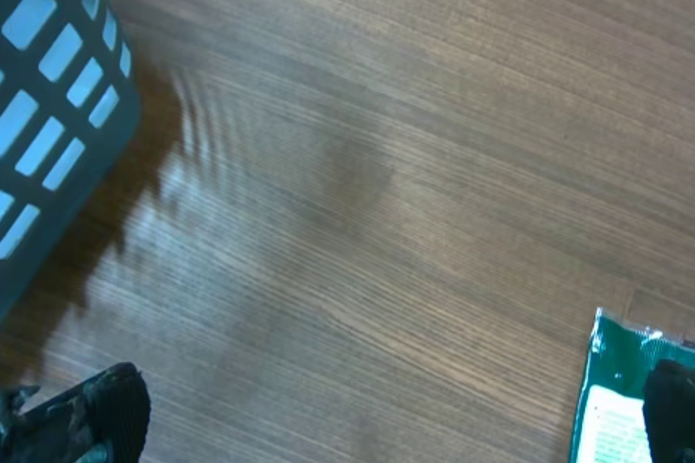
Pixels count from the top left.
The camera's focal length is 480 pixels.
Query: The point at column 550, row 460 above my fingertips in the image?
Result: no
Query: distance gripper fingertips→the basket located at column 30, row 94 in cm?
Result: 18.8
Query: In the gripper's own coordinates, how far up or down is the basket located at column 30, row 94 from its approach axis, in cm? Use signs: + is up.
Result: 3.4
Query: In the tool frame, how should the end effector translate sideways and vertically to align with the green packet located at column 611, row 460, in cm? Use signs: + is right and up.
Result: [11.5, -15.7]
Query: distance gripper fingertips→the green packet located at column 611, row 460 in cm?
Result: 22.0
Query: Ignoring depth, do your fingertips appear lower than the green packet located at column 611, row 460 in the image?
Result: no
